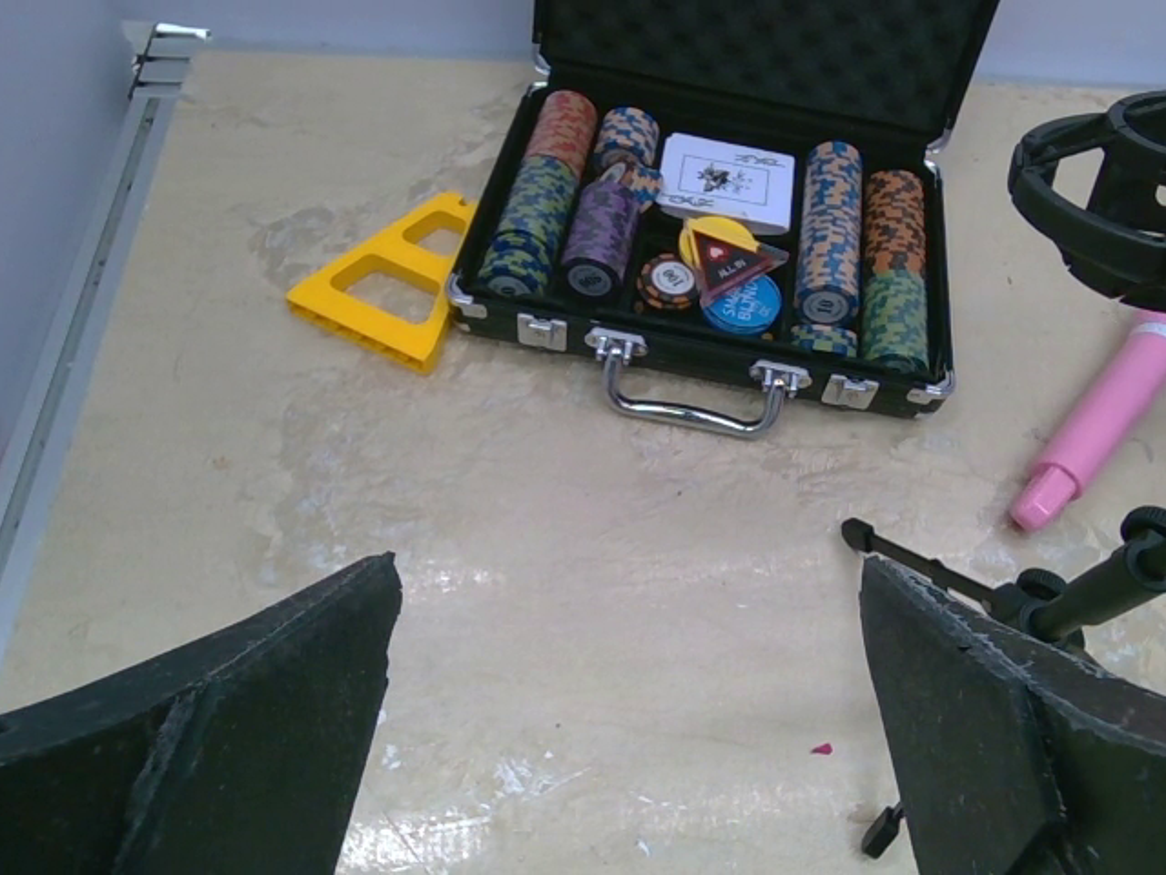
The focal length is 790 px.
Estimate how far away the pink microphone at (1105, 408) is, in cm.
46.3
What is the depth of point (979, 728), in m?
0.092
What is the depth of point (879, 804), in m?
0.368
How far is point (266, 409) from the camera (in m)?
0.434
